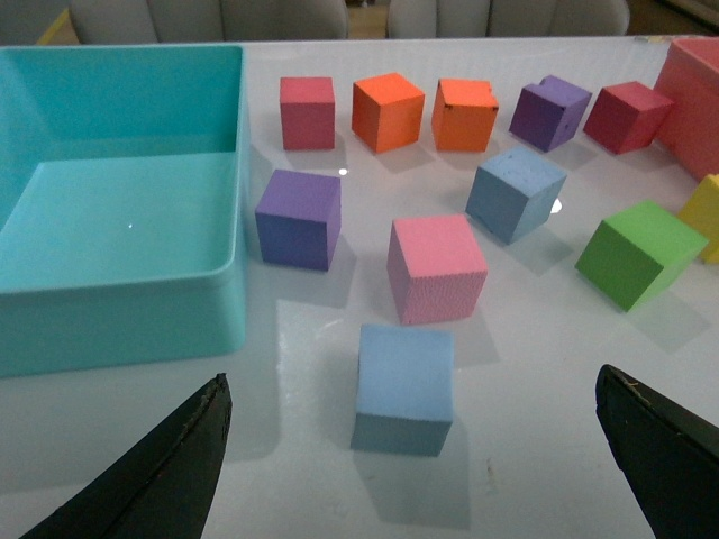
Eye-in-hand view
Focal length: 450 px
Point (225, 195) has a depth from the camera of 17.8 inches.
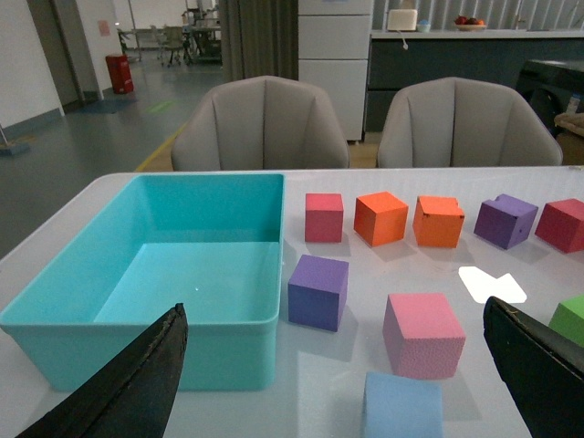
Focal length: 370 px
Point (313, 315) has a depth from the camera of 16.2 inches.
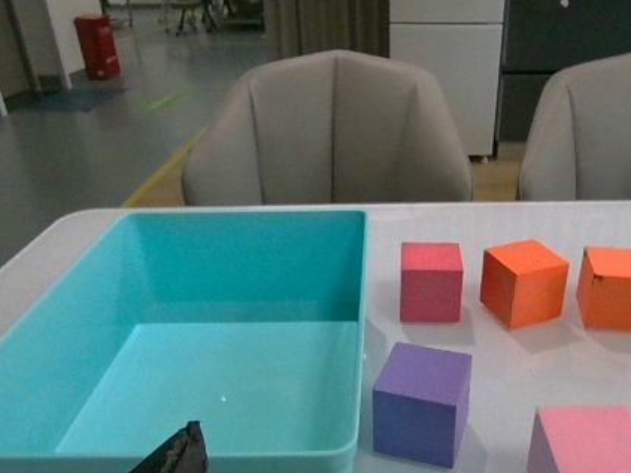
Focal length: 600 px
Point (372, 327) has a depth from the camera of 22.5 inches.
